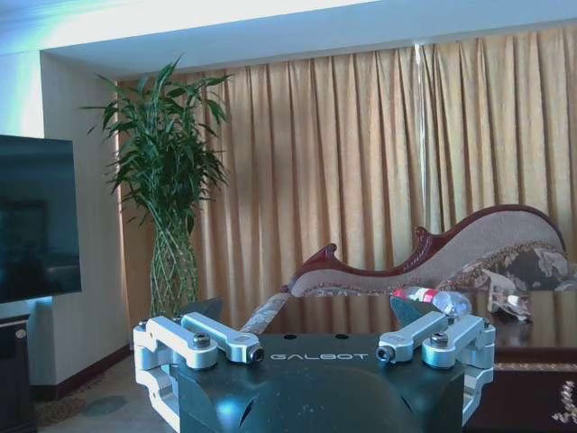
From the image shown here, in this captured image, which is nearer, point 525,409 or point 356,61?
point 525,409

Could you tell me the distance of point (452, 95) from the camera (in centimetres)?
268.9

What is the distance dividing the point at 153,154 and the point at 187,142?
0.22m

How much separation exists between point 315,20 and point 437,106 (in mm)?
1180

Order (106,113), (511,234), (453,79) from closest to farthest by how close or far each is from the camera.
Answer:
(511,234) < (106,113) < (453,79)

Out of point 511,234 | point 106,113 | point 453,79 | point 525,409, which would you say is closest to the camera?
point 525,409

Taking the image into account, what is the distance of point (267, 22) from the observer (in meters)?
2.11

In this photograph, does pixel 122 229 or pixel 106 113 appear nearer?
pixel 106 113

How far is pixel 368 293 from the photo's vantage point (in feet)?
6.59

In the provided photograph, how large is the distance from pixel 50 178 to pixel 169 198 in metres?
0.69

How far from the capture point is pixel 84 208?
260.4 centimetres

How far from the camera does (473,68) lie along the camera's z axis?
8.764 ft

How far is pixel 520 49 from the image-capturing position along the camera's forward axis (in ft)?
8.61

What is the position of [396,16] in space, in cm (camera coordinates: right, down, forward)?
(64.9, -124.7, 214.5)

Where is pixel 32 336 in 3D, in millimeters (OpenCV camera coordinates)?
(-1668, 751, 2284)

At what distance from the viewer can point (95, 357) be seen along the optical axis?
263.2 centimetres

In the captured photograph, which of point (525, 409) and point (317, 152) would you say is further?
point (317, 152)

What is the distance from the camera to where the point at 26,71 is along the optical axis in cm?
229.6

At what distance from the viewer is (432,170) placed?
2677mm

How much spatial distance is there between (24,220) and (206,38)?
1.55 meters

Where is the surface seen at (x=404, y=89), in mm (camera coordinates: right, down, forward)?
(877, -1007, 2703)

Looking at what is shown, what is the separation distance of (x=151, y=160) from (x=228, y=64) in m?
1.16

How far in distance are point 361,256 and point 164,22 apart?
207.7 centimetres
